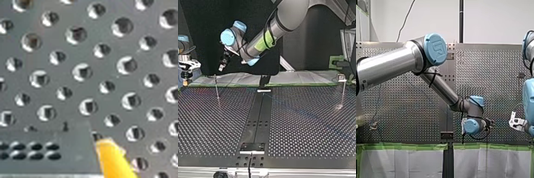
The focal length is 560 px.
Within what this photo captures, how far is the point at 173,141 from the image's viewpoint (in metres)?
0.285

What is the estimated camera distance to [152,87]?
0.266m

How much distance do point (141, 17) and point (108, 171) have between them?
12.3cm

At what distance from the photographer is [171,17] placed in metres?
0.250

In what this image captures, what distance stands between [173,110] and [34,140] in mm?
151

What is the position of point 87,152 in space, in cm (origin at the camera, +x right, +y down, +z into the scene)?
(0.0, 1.5, 13.0)

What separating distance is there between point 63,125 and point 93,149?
14.5 cm

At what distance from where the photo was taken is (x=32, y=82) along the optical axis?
0.853 feet

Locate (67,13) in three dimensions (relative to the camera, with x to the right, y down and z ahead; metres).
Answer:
(-0.009, -0.032, 0.241)

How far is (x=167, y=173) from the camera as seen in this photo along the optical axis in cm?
29.7

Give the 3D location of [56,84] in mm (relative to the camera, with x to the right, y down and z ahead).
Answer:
(-15, -2, 260)

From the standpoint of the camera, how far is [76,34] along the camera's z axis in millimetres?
251

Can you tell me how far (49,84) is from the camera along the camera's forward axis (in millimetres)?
260

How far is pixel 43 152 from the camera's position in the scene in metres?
0.128

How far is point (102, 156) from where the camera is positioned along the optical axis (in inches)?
5.42
